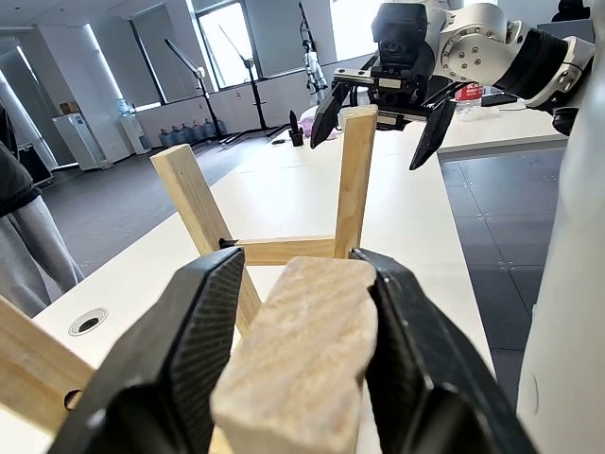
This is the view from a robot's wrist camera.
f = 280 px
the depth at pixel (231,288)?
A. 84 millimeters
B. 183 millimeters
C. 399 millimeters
A. 84 millimeters
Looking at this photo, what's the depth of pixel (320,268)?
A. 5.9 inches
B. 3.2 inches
B. 3.2 inches
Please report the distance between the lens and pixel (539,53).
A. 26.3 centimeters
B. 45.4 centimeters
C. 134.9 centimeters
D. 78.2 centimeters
A. 26.3 centimeters
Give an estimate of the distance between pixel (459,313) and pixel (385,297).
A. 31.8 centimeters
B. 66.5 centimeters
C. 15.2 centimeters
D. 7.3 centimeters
A. 31.8 centimeters
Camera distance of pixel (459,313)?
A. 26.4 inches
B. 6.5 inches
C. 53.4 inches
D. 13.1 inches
D. 13.1 inches
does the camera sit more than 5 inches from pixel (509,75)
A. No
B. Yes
B. Yes
